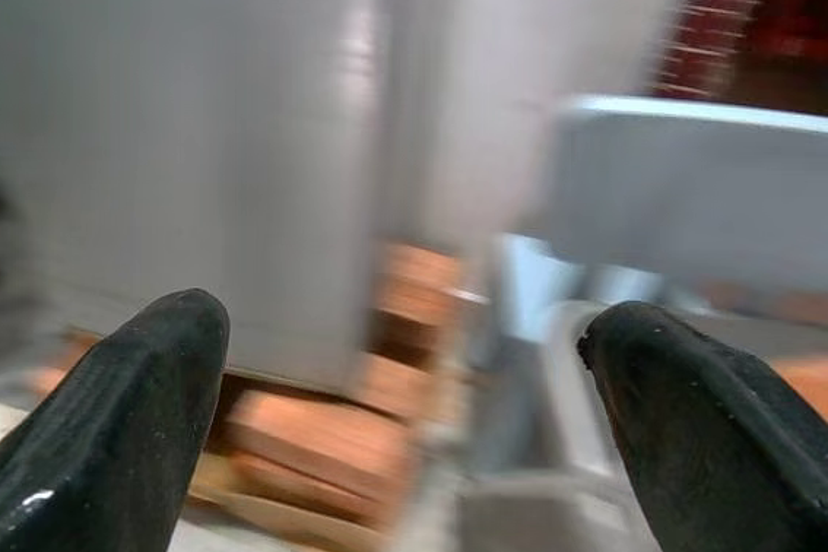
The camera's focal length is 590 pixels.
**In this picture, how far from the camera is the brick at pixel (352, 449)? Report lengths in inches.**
It's 30.6 in away.

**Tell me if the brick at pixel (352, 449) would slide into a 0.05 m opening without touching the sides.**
No

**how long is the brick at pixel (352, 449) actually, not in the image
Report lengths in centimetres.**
It's 24.3 cm long.

